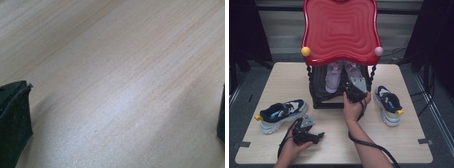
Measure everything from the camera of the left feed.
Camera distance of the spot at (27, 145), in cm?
9.9 cm

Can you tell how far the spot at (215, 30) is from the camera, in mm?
132 mm

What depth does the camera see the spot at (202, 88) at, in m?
0.115 m

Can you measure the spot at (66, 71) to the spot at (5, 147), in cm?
5.3 cm

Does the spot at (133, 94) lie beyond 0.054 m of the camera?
Yes

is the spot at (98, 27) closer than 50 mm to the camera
No

